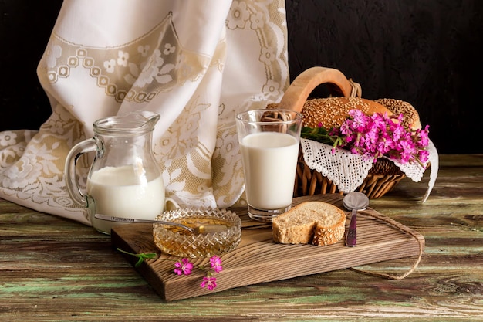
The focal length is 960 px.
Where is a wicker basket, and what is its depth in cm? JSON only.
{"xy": [312, 177], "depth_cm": 165.0}
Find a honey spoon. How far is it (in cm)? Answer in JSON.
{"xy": [160, 222], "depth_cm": 141.5}
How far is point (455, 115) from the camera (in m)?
2.02
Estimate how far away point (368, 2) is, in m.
1.94
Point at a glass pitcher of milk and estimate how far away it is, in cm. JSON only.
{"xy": [119, 170], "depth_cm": 152.6}
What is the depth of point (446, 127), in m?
2.03
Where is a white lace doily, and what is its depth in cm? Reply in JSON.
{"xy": [356, 166], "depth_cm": 161.0}
